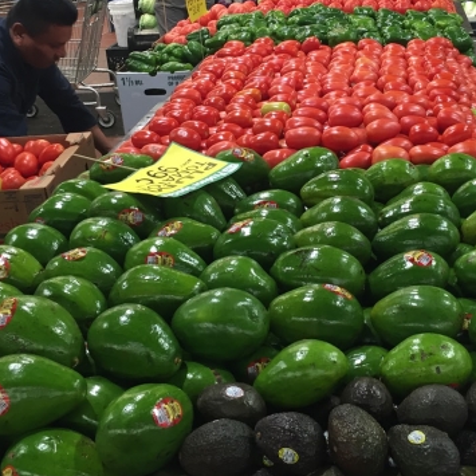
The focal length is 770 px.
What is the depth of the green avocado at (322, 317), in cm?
149.2
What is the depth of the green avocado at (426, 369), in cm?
137.6
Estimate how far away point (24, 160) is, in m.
3.365
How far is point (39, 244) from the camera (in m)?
1.836
